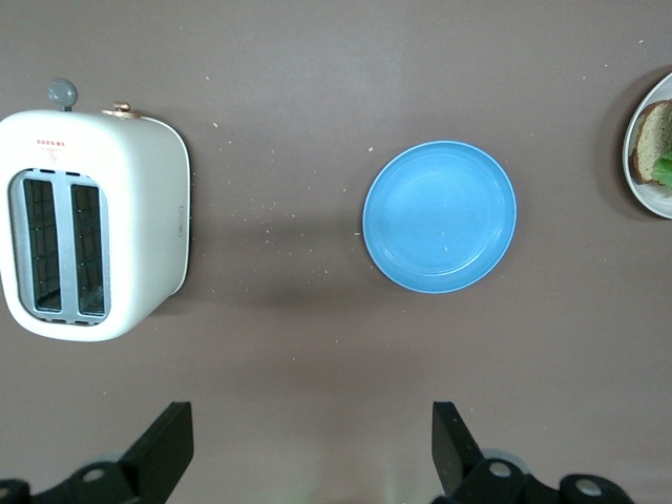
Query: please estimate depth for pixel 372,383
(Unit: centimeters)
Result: About 61.0 cm from the camera.
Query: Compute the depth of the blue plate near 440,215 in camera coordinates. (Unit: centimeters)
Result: Roughly 53.8 cm from the viewpoint.
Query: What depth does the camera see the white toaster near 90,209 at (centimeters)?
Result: Looks like 40.5 cm.
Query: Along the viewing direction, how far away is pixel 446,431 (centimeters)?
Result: Close to 12.8 cm.
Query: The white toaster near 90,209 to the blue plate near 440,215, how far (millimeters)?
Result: I get 405 mm.
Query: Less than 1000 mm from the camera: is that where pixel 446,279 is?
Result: Yes.
